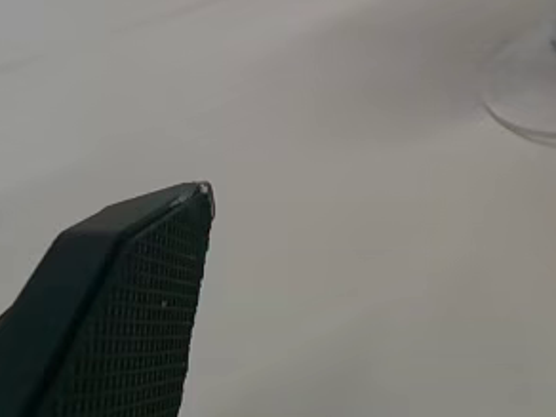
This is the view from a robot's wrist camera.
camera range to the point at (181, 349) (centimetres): 9
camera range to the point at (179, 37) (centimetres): 29
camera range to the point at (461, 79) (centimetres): 24
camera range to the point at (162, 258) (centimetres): 9
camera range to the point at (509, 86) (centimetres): 23
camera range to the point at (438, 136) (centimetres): 22
